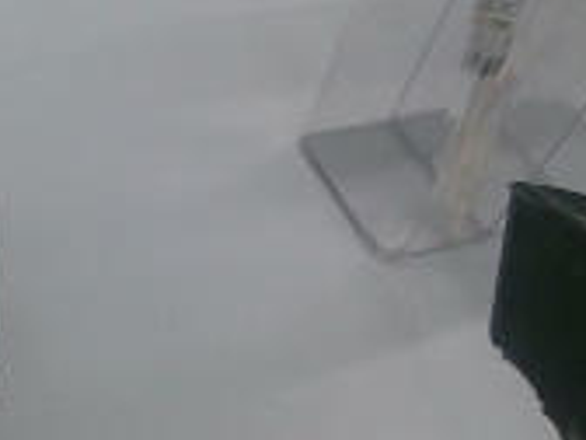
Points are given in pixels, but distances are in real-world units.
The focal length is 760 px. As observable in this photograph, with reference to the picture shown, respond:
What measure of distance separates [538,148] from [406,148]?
0.04 metres

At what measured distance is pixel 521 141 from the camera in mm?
224

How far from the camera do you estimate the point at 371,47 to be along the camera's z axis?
23.7 cm

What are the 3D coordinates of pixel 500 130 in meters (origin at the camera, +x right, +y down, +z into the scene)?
(0.055, -0.024, 0.216)

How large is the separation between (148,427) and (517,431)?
0.10 m

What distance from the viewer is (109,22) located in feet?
0.94

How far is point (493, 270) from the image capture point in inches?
10.17

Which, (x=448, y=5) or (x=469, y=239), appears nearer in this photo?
(x=448, y=5)

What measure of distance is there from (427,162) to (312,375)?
0.08 metres

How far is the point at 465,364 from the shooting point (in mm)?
229

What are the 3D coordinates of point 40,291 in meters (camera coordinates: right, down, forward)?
(-0.069, 0.020, 0.200)

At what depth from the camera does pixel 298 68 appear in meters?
0.30

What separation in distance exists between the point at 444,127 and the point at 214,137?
76 millimetres

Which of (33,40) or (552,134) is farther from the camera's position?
(33,40)

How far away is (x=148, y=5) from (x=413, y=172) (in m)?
0.13

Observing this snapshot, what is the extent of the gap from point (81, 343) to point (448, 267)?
0.395 feet

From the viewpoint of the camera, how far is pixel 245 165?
0.26 m

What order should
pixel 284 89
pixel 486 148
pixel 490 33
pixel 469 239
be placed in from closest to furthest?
pixel 490 33 < pixel 486 148 < pixel 469 239 < pixel 284 89

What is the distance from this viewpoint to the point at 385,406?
0.21 meters

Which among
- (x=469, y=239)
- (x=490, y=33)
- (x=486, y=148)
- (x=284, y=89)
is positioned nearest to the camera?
(x=490, y=33)

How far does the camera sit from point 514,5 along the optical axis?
0.19 m

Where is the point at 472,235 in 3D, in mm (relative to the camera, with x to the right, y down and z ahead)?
(56, 5, 257)
